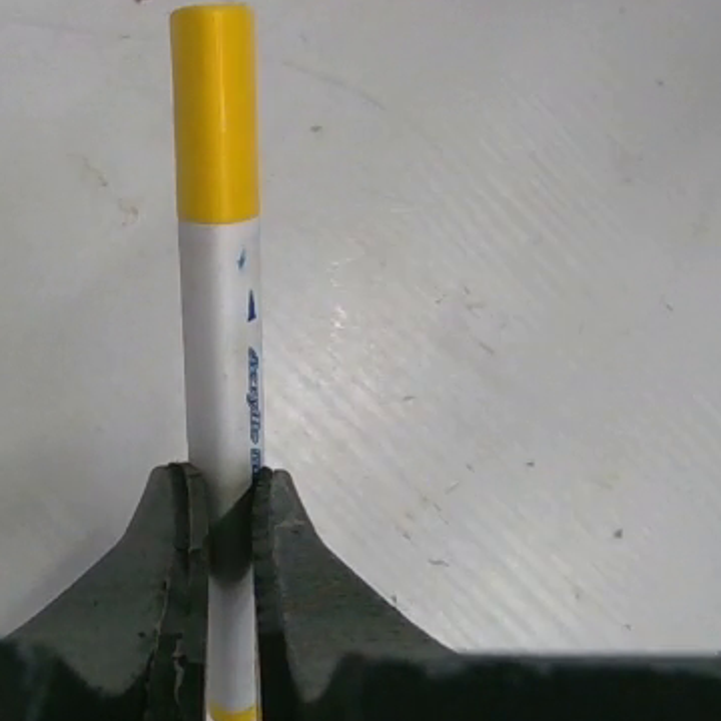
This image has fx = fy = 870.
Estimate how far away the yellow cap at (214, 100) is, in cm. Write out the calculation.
Real span ≈ 3.0 cm
Edges: (211, 4), (219, 222)
Apparent span = √((219 − 211)² + (222 − 4)²) = 218 px
Depth = focal length × real span ÷ apparent span = 870 × 3.0 ÷ 218 = 12.0 cm
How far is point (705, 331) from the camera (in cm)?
23.7
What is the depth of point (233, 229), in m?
0.129
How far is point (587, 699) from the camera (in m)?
0.032
